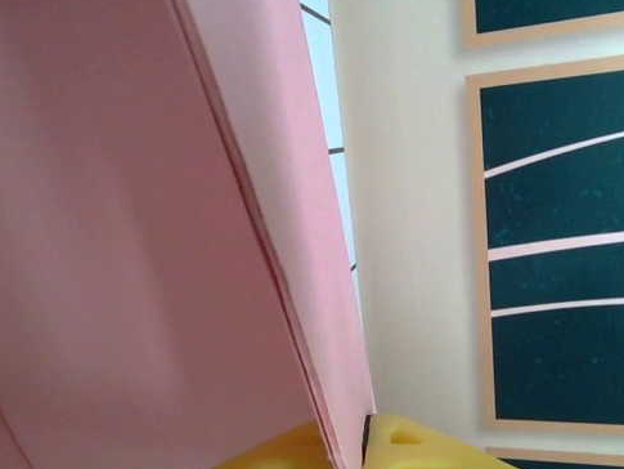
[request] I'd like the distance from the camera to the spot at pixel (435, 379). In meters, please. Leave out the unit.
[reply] 0.482
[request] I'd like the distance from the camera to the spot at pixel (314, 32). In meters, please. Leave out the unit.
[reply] 0.377
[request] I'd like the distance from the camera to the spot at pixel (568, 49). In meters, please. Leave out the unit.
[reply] 0.393
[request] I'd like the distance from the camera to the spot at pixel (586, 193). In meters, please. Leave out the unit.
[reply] 0.408
